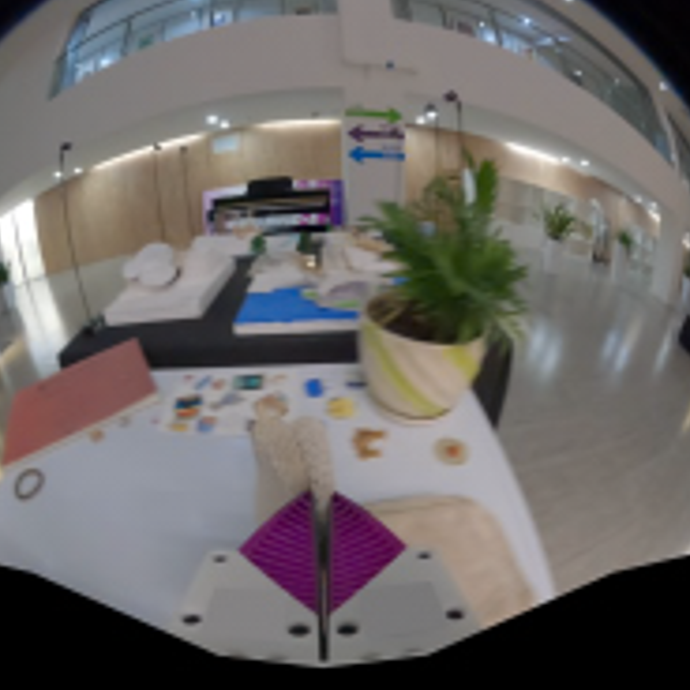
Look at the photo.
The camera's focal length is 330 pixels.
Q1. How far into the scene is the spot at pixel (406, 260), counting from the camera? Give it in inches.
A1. It's roughly 14.0 inches from the lens.

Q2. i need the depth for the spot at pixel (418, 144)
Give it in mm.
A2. Estimated at 4792 millimeters.

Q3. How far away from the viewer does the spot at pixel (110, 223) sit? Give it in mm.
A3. About 4662 millimeters from the camera.

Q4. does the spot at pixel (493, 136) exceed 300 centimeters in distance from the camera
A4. Yep.

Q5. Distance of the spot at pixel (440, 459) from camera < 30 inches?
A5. Yep.

